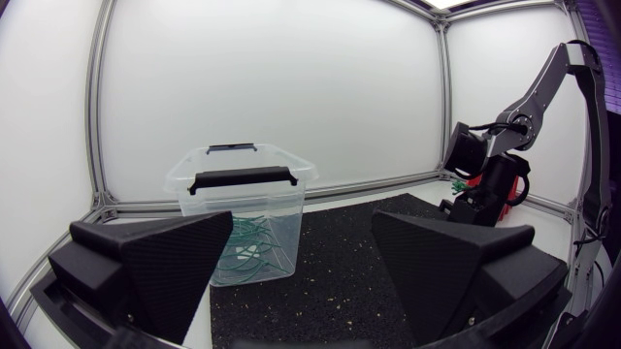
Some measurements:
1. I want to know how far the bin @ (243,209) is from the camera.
about 25.3 cm
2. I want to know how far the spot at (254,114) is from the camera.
about 60.4 cm
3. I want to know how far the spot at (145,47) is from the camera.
about 45.8 cm
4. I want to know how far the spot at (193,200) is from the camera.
about 22.8 cm
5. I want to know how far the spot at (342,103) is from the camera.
about 68.8 cm
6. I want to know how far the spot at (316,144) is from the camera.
about 68.3 cm
